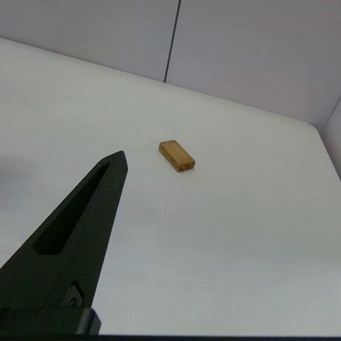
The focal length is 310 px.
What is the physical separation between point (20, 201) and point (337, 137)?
1.876ft

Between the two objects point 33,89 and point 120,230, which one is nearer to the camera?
point 120,230

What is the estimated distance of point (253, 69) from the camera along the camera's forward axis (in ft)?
2.033

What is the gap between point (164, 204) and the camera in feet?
1.318

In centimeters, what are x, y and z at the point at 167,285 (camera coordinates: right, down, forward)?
(-0.2, 11.6, 31.1)

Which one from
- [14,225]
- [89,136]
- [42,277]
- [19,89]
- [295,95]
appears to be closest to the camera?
[42,277]

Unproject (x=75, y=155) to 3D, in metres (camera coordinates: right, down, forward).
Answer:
(-0.130, -0.021, 0.451)

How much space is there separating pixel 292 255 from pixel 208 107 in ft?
1.231

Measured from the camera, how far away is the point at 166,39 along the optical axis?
0.618m

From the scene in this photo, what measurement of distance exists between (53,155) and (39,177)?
4.8 cm

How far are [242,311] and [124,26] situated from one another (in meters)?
0.557

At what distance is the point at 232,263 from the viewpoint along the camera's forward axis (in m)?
0.344

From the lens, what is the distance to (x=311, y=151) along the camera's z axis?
1.903ft

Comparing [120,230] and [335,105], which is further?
[335,105]

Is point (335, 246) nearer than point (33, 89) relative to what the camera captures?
Yes

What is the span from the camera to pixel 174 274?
12.68 inches

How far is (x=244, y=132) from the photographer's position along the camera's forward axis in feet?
1.926

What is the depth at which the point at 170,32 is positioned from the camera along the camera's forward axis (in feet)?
1.999

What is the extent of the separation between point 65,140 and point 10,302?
1.415 feet

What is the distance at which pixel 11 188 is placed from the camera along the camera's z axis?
15.15 inches

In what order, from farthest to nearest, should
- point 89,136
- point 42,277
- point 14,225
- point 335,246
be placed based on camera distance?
point 89,136 > point 335,246 > point 14,225 > point 42,277

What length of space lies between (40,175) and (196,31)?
396 millimetres

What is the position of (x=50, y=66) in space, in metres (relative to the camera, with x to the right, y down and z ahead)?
(-0.235, -0.207, 0.647)
